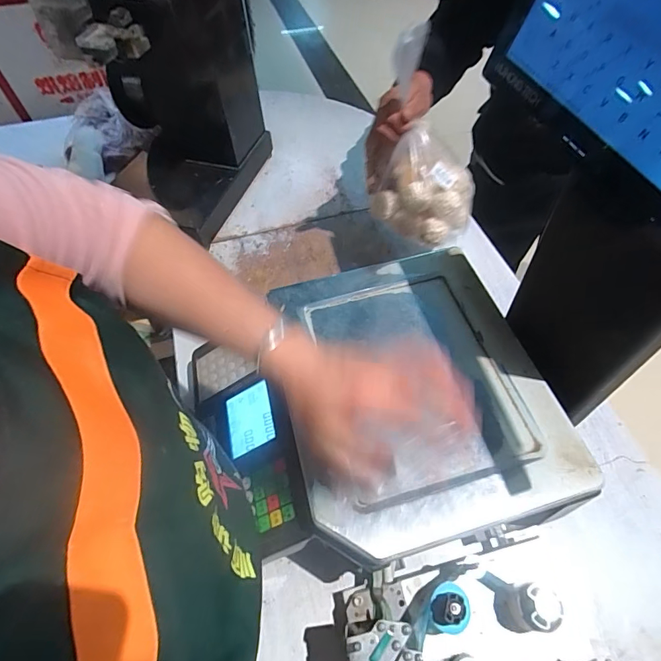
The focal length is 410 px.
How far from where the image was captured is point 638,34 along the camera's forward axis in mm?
262

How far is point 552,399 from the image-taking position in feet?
1.48

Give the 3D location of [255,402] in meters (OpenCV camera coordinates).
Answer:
(-0.097, 0.092, 0.546)

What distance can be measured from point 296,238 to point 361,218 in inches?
5.68

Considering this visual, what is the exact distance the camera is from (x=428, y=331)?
515mm

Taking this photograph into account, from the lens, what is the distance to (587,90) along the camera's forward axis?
0.979 ft

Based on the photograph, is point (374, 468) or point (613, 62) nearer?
point (613, 62)

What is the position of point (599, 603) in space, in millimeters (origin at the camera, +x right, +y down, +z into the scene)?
(308, 311, 476)

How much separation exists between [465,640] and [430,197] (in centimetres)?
54.8

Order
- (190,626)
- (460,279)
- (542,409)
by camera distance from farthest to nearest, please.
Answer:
1. (460,279)
2. (542,409)
3. (190,626)

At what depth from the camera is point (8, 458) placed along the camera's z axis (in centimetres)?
17.8

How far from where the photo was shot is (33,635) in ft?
0.57

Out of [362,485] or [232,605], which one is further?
[362,485]

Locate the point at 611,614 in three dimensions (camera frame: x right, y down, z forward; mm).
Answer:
(318, 319, 470)

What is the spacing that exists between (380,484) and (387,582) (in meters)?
0.14

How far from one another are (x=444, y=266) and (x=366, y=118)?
2.075ft

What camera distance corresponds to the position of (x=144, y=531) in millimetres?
238

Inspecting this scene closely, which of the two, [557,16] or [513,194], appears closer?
[557,16]

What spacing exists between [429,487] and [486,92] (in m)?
0.77

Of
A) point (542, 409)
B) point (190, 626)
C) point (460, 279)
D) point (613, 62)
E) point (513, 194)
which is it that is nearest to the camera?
point (190, 626)

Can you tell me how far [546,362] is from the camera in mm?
502

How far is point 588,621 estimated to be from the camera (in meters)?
0.46

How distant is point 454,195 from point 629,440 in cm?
42.8
